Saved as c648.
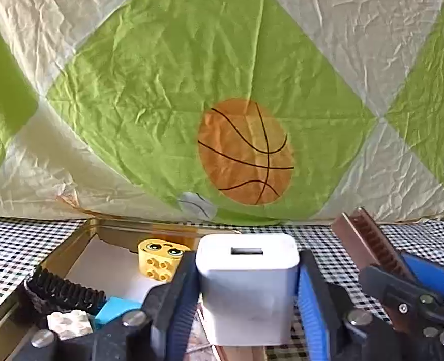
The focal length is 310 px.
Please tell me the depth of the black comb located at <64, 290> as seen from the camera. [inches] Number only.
8.8
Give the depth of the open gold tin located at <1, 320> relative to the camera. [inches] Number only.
6.8
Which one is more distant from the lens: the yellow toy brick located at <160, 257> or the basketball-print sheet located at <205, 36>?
basketball-print sheet
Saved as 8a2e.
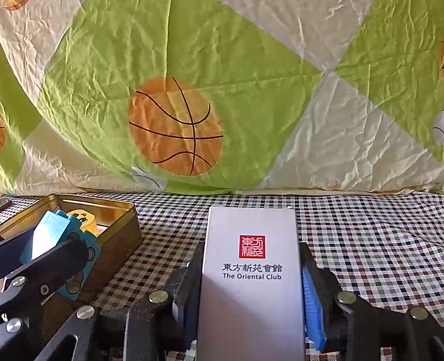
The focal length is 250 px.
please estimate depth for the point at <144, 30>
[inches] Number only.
12.9
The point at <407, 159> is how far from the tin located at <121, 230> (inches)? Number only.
18.0
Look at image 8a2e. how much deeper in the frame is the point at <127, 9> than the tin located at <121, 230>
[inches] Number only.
1.7
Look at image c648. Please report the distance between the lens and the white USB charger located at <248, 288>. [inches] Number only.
4.3
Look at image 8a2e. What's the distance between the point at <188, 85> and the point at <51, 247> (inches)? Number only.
12.0
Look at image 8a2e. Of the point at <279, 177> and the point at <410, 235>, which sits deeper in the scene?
point at <279, 177>
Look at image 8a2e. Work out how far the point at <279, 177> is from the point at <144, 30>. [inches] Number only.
12.7
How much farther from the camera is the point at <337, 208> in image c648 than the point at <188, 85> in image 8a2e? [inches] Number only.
6.4
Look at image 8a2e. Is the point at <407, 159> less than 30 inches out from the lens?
yes
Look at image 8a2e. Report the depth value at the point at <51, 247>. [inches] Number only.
4.3
